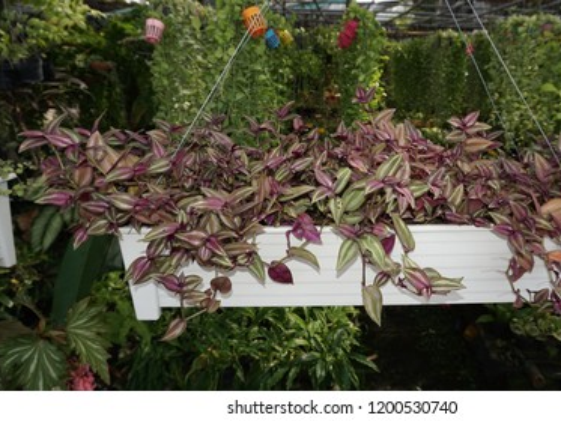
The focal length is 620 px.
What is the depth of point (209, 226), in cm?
81.6
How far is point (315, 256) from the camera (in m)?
0.83
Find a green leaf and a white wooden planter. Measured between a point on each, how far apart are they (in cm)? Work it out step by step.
Green leaf: at (89, 337), depth: about 106.3 cm
White wooden planter: at (346, 284), depth: about 87.9 cm
Offset in the image plane: about 45.2 cm
Depth offset = 106.3 - 87.9 = 18.4 cm
Straight-line distance = sqrt(offset in the image plane^2 + depth offset^2) = sqrt(45.2^2 + 18.4^2) = 48.8 cm
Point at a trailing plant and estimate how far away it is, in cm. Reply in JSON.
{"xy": [342, 197], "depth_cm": 86.5}
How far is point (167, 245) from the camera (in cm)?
82.1
